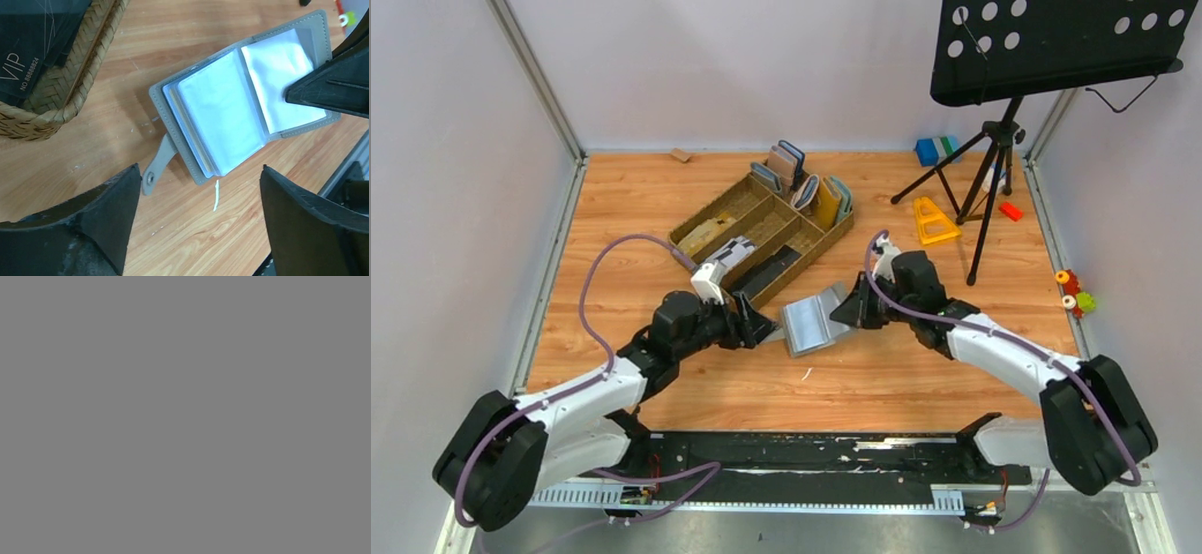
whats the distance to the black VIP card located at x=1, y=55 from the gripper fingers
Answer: 14.5 centimetres
